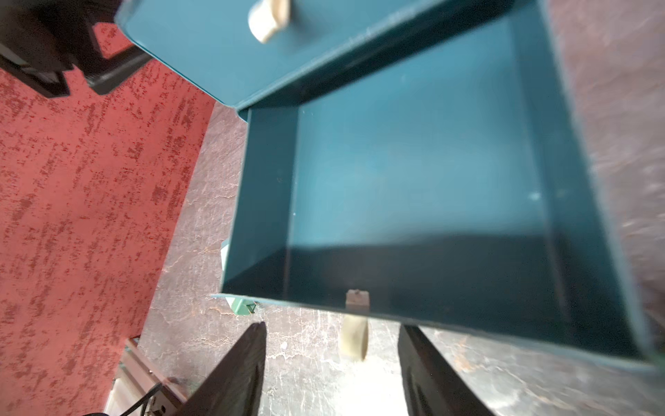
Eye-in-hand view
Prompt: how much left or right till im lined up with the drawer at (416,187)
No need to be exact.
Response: 54 millimeters to the right.

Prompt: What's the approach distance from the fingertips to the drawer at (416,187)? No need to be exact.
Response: 73 millimeters.

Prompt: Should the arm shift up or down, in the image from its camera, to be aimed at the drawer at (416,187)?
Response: Up.

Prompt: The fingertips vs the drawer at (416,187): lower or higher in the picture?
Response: Lower.

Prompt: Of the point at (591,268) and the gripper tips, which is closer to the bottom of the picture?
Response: The gripper tips.

